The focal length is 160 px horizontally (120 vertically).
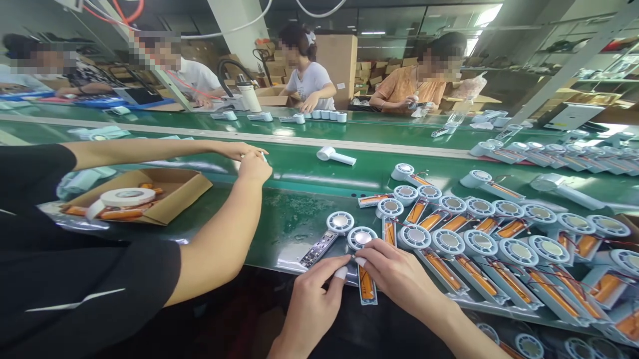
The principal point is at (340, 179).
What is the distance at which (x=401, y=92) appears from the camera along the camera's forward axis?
101.7 cm

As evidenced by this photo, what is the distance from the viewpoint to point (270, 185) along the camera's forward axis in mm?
509

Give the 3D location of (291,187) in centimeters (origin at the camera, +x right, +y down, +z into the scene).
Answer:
(-15.6, 3.3, 50.0)

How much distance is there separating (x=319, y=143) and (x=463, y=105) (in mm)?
914

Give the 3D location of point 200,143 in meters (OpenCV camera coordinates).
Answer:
(-0.442, -0.150, 0.497)

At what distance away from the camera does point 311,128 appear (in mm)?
1061

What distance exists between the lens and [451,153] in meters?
0.677

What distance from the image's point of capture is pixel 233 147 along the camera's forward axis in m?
0.526

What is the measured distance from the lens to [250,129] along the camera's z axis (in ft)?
4.159

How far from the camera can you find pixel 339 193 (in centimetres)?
47.8

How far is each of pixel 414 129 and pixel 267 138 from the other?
99.5 cm

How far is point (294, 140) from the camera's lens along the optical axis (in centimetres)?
77.2

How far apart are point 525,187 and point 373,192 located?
1.762ft

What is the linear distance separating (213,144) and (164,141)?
12.3cm

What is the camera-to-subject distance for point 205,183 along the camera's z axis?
1.566ft

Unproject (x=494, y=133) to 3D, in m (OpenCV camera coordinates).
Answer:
(0.908, -0.362, 0.930)
